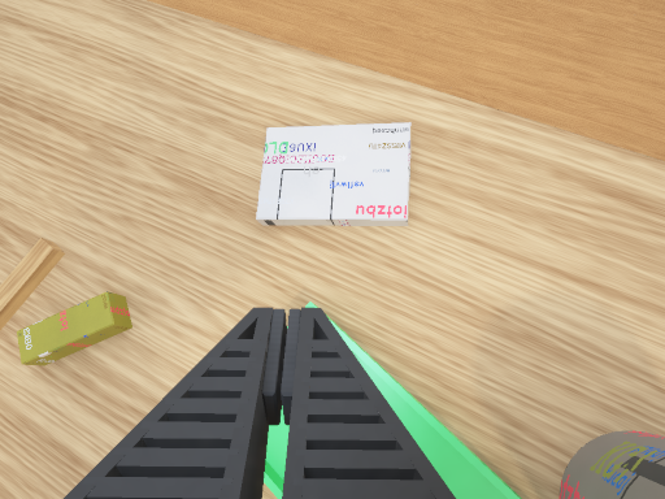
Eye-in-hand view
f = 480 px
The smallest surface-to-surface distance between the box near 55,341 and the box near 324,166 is 4 inches.
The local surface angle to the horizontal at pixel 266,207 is 0°.
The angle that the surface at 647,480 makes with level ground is 90°.
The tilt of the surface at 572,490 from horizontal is 90°.
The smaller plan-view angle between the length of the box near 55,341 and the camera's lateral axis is 21°.
